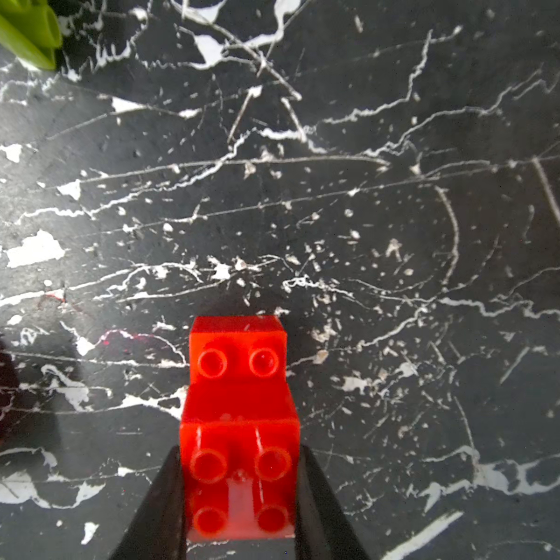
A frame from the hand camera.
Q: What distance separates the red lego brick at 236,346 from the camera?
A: Around 9.7 cm.
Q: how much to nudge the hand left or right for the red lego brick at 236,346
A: 0.3 cm left.
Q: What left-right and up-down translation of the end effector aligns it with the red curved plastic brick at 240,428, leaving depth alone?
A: 0.2 cm left and 2.2 cm up.
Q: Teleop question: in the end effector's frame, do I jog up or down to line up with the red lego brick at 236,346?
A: Up.
